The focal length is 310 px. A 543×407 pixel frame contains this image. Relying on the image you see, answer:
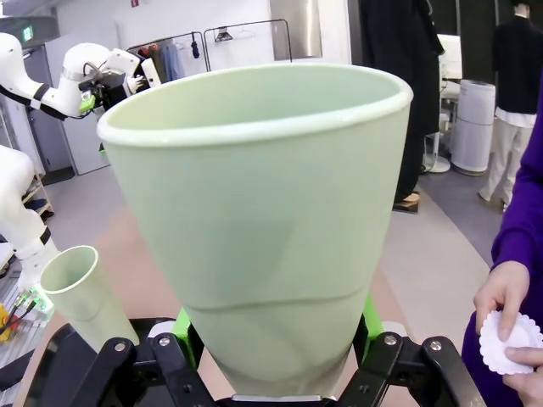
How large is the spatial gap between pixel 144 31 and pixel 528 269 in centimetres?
408.5

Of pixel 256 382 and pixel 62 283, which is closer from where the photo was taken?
pixel 256 382

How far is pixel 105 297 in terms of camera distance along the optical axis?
1.037 feet

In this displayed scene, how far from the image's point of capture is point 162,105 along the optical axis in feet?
0.324

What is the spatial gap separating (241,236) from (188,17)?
395.8cm

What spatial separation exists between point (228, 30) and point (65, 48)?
218.5 cm

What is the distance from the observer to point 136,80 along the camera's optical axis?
1.704ft

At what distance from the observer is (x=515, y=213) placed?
34.3 centimetres

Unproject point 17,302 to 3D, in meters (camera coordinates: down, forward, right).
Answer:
(0.236, 0.574, -0.676)

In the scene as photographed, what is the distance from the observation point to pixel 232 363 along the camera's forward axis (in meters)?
0.102

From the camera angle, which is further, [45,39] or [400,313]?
[45,39]

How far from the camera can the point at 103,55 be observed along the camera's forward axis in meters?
0.516

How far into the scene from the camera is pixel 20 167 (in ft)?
1.779

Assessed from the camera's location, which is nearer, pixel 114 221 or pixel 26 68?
pixel 114 221

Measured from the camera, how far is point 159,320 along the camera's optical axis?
41.9 centimetres

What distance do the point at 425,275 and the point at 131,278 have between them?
5.046 feet

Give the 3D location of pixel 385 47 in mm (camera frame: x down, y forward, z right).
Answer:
(-992, 1605, 661)
